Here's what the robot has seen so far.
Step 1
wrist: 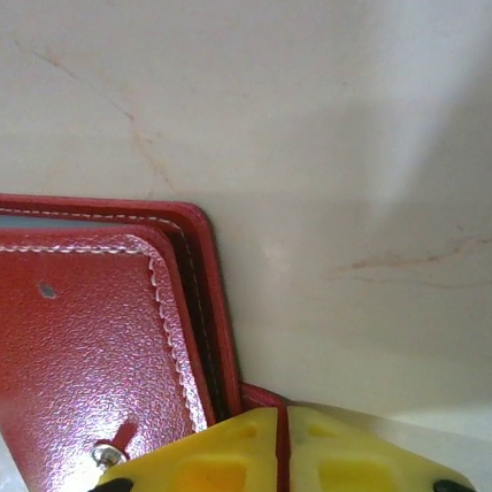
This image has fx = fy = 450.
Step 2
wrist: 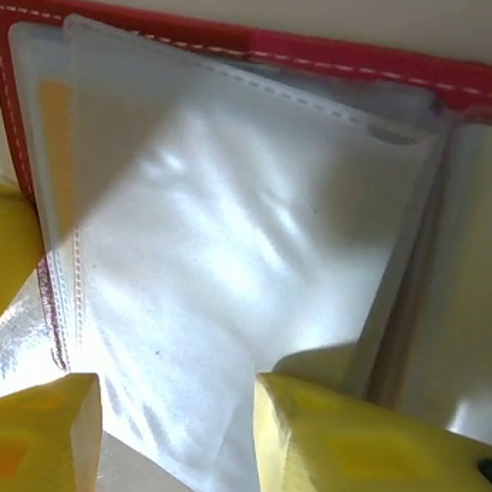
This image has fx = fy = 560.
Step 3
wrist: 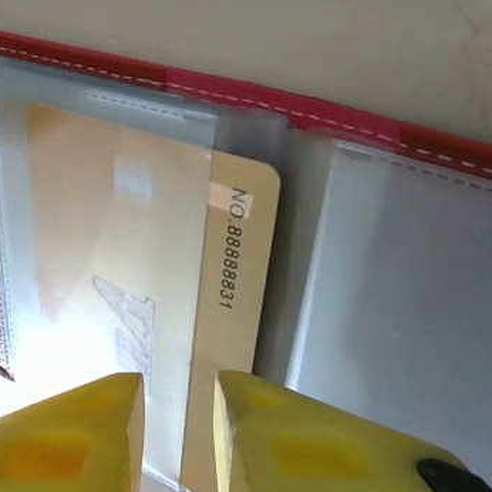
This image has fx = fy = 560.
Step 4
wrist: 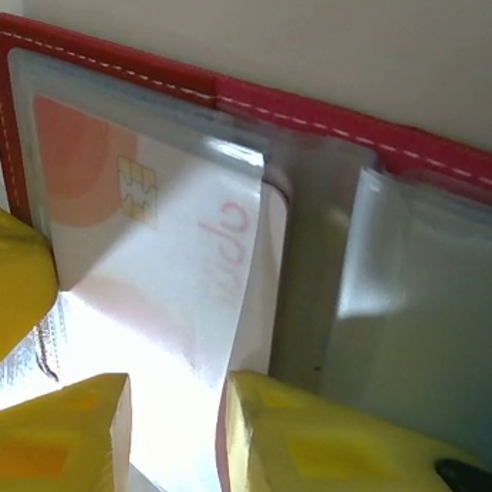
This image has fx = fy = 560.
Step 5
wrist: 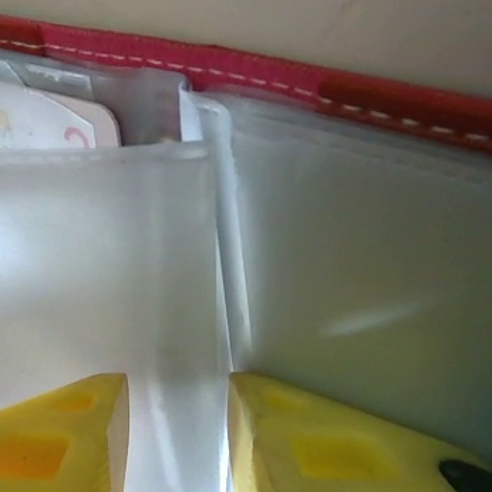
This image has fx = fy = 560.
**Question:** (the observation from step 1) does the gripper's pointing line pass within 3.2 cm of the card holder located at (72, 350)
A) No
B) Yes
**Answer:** A

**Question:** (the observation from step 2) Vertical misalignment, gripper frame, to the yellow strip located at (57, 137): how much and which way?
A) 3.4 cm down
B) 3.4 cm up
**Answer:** B

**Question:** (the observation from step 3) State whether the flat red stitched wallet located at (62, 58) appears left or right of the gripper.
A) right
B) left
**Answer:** B

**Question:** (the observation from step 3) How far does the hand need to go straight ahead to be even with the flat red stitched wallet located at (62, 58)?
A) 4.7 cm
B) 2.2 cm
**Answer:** A

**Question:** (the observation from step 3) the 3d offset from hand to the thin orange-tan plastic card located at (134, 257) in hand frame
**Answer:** 1.0 cm to the left, 0.9 cm up, 3.0 cm forward

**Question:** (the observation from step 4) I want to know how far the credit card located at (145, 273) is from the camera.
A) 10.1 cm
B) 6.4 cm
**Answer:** A

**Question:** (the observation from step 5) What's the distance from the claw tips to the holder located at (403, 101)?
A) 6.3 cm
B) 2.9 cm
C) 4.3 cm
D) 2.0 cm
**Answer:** A

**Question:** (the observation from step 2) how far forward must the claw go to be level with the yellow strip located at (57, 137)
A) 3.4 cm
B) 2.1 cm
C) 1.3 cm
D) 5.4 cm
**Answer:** A

